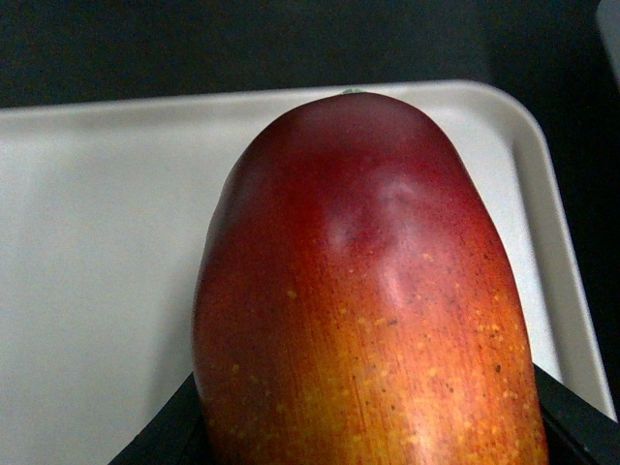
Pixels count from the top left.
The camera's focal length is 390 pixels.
In terms of distance to the camera, between the point at (509, 174) and the point at (307, 141) the larger belongs to the point at (509, 174).
Relative to the camera, the point at (7, 139) is deeper than the point at (77, 388) by 3.3 centimeters.
Looking through the camera, the point at (358, 289) is about 5.9 centimeters away.
Seen from the camera, the point at (433, 141) lies at a depth of 7.4 centimeters.
